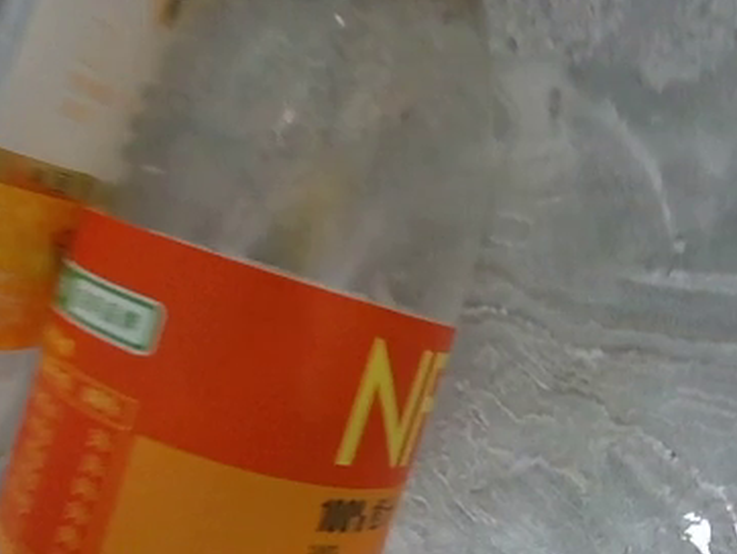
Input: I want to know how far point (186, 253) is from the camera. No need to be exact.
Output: By my estimate, point (186, 253) is 0.09 m from the camera.
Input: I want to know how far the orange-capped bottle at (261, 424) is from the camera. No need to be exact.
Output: By my estimate, the orange-capped bottle at (261, 424) is 0.09 m from the camera.
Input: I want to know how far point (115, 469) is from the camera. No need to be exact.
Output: By my estimate, point (115, 469) is 0.09 m from the camera.
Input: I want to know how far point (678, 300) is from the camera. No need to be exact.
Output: By my estimate, point (678, 300) is 0.15 m from the camera.
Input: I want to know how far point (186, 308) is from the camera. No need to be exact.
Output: By my estimate, point (186, 308) is 0.09 m from the camera.
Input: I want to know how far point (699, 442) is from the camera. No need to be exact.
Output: By my estimate, point (699, 442) is 0.15 m from the camera.
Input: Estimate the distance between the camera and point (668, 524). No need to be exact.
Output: The range from the camera to point (668, 524) is 0.15 m.
